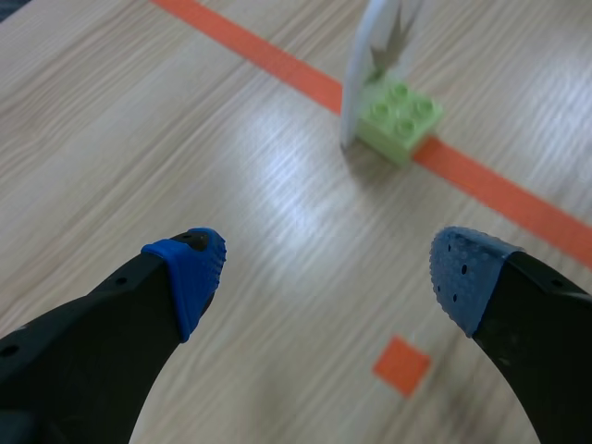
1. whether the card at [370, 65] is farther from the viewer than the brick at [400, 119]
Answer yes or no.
no
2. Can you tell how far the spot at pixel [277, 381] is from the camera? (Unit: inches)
Estimated at 7 inches.
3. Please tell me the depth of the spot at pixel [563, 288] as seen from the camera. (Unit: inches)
3 inches from the camera.
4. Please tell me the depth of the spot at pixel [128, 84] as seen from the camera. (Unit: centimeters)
The spot at pixel [128, 84] sits about 25 centimeters away.
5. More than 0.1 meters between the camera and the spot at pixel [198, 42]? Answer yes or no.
yes
